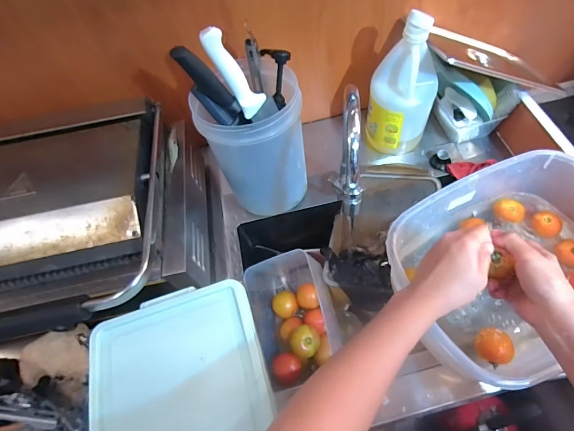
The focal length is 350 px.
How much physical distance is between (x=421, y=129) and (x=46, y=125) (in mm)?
685

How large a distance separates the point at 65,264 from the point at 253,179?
0.289 meters

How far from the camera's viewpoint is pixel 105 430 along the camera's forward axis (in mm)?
404

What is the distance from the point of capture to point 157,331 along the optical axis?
17.89 inches

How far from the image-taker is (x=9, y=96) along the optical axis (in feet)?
2.081

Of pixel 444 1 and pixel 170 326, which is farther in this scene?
pixel 444 1

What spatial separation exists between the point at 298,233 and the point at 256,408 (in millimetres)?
416

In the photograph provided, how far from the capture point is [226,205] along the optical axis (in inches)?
28.23

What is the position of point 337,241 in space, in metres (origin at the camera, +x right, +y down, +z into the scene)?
(0.097, 0.049, 0.656)

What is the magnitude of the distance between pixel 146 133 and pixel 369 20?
427 mm

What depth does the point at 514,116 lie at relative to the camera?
629 millimetres

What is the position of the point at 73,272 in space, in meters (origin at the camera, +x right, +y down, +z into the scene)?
(-0.294, 0.080, 0.517)

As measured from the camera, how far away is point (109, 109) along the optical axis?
66.4 centimetres

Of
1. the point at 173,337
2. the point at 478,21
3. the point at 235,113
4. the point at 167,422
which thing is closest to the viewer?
the point at 167,422

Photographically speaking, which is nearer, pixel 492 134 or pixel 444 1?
pixel 444 1

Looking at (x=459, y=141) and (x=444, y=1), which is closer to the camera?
(x=444, y=1)

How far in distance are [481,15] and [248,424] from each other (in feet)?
2.592

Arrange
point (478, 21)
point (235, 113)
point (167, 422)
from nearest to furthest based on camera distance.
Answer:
1. point (167, 422)
2. point (235, 113)
3. point (478, 21)

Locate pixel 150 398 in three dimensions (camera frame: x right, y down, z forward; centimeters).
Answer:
(-15.4, 21.0, 41.9)

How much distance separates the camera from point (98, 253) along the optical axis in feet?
1.675

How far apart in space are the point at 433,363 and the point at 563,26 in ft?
2.442

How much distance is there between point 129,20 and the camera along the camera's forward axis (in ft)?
1.853

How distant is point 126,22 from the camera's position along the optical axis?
566 millimetres
